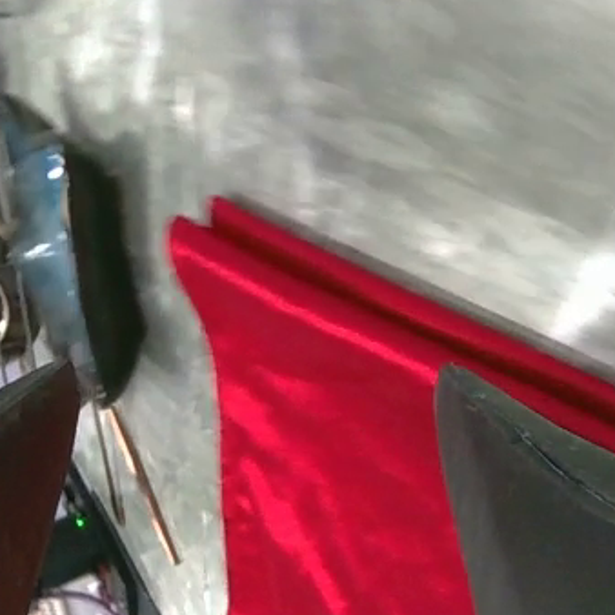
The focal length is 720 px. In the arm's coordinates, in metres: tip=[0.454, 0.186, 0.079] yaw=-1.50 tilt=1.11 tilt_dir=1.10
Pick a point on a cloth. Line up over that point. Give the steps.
Cloth: at (350, 610)
Where the gripper would land: (475, 318)
Gap right in the picture ≈ -0.047 m
Gap up in the picture ≈ -0.141 m
Picture right, in the arm's axes = (cos(yaw), sin(yaw)) = (cos(-1.50), sin(-1.50)) = (0.071, -0.997)
Picture up, in the arm's axes = (-sin(yaw), cos(yaw)) = (0.997, 0.071)
Move = gap right · picture right + gap up · picture up = -0.047 · (0.071, -0.997) + (-0.141) · (0.997, 0.071) = (-0.144, 0.037) m
Goal = tip + move = (0.454, 0.186) + (-0.144, 0.037) = (0.310, 0.223) m
Length of the move = √((-0.144)² + 0.037²) = 0.149 m
Lined up already (within 0.02 m)? 0.149 ≥ 0.02, so no
